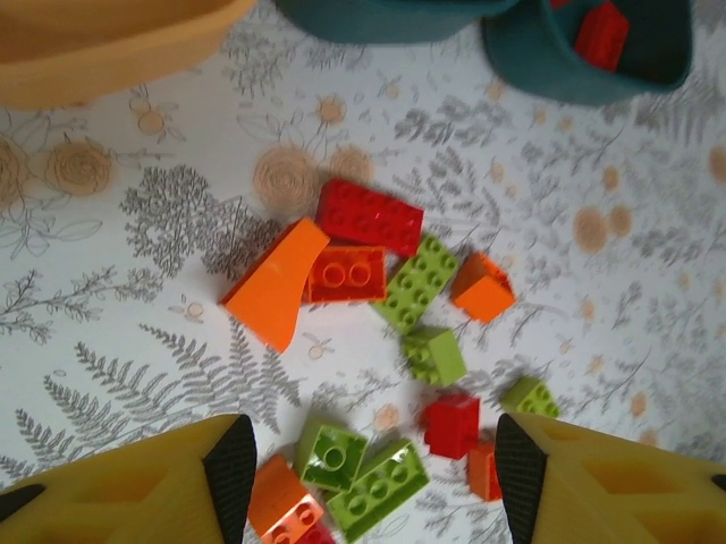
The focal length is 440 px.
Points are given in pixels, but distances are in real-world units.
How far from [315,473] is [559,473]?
20.4 centimetres

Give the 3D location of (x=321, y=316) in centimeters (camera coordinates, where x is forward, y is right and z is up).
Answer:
(26.8, -2.7, -2.7)

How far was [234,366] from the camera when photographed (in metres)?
0.25

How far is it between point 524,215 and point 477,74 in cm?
11.2

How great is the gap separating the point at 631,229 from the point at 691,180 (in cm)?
11.1

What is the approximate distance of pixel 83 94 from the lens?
204 mm

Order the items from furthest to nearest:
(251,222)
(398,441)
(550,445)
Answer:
(398,441) > (251,222) > (550,445)

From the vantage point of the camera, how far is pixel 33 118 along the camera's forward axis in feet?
0.69

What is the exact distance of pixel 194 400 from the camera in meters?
0.24

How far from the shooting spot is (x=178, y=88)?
0.24m

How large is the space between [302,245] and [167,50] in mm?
106

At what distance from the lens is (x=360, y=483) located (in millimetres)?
265

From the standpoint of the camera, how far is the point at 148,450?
0.07m

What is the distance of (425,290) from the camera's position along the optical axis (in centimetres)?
28.8

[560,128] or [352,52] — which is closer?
[352,52]

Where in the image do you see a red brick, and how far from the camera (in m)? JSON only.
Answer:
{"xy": [454, 425], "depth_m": 0.271}

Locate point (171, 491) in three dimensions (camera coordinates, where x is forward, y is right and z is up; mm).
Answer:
(62, -27, -31)

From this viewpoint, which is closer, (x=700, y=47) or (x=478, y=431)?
(x=478, y=431)
